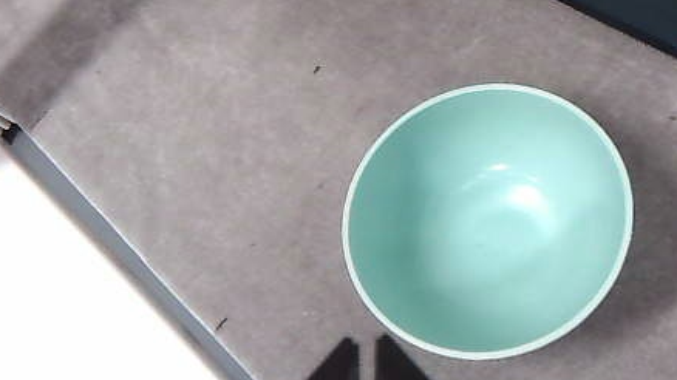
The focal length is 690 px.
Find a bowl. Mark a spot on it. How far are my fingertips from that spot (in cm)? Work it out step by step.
Where the fingertips would meet: pixel (368, 359), depth ≈ 12.3 cm
Bowl: pixel (486, 229), depth ≈ 34.1 cm
Ahead = object depth - fingertip depth = 34.1 - 12.3 = 21.8 cm
Right of the fingertips ≈ 5.9 cm
Down from the fingertips ≈ -1.2 cm
Straight-line distance = √(ahead² + right² + down²) = √(21.8² + 5.9² + (-1.2)²) = 22.6 cm
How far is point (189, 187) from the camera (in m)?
0.42
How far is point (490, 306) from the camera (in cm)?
31.8
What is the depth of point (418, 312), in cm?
30.5
